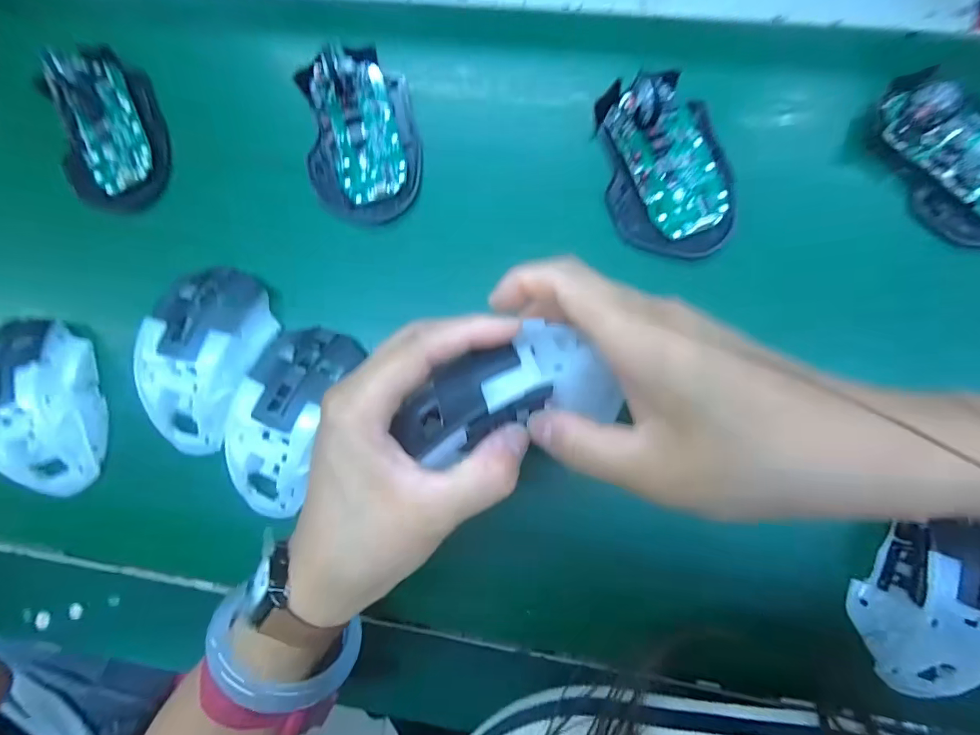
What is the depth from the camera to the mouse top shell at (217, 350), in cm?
27.3
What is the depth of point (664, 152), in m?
0.26
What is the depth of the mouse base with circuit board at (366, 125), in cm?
28.9
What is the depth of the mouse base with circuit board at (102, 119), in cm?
30.3
